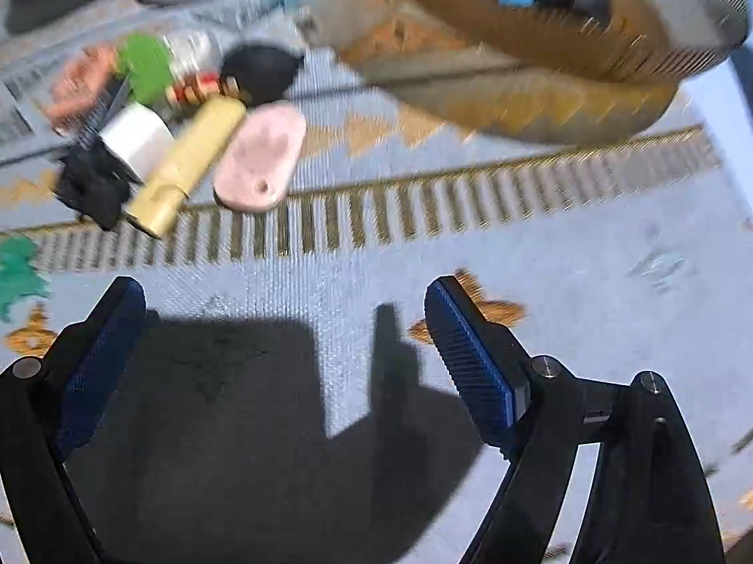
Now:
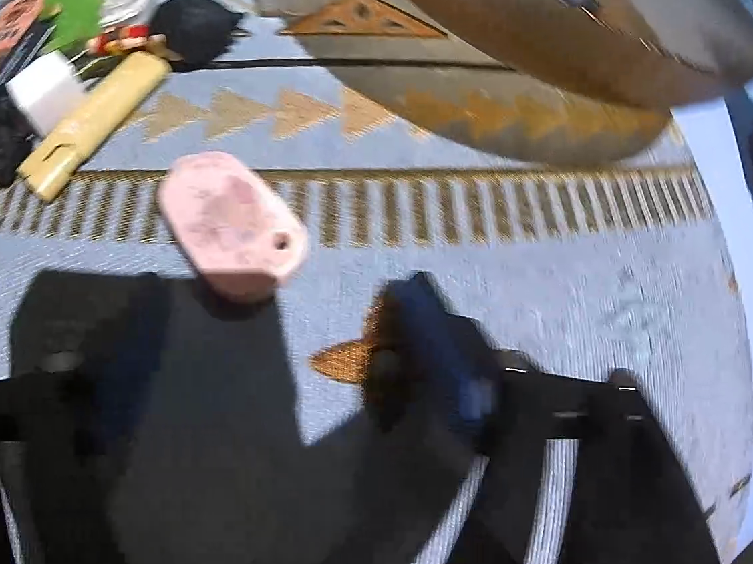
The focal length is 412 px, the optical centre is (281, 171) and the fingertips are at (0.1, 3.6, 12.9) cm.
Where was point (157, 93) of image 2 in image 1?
[239, 131]
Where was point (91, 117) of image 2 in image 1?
[187, 158]
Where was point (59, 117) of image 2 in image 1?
[156, 162]
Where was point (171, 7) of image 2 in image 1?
[235, 52]
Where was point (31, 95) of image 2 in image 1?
[130, 145]
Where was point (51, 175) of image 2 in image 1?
[160, 213]
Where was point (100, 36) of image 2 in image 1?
[176, 86]
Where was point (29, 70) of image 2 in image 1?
[119, 123]
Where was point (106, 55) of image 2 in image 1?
[185, 102]
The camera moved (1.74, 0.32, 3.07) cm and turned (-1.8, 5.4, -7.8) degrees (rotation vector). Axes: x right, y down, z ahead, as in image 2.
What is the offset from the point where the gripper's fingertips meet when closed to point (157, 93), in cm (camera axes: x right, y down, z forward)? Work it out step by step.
Match in image 1: (239, 131)
Lens distortion: too large to triangulate
Depth by eye ≈ 17.8 cm
Right of the camera ≈ -5.6 cm
Down from the camera ≈ -3.5 cm
From the fingertips = (right, down, depth) − fingertips = (-5.6, -3.5, 17.8) − (0.1, 3.6, 12.9) = (-5.7, -7.1, 4.9) cm
Between the fingers? no
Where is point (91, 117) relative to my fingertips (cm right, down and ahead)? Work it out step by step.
Match in image 1: (187, 158)
Lens distortion: too large to triangulate
Depth by eye ≈ 15.8 cm
Right of the camera ≈ -7.9 cm
Down from the camera ≈ -2.3 cm
From the fingertips = (right, down, depth) − fingertips = (-7.9, -2.3, 15.8) − (0.1, 3.6, 12.9) = (-8.0, -5.9, 2.9) cm
Between the fingers? no
